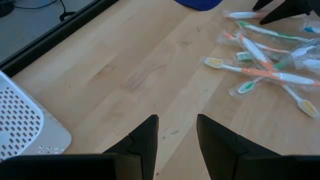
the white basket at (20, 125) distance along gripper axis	11.3 cm
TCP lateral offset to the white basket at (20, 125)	Left by 22.4 cm
